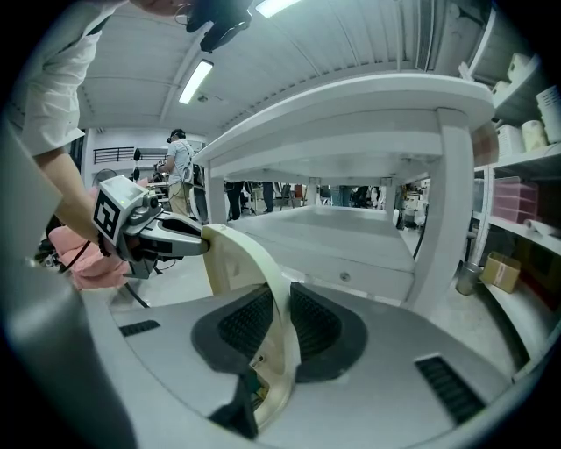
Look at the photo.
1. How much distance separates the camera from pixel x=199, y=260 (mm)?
Roughly 1286mm from the viewpoint.
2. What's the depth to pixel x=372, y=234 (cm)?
Maybe 26.7cm.
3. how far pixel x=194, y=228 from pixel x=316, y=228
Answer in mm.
They're about 268mm apart.
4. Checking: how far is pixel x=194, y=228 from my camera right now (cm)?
Estimated at 21.3cm.
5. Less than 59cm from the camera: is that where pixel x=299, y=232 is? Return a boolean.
True
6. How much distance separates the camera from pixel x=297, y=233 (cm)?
I'd estimate 28.9cm.
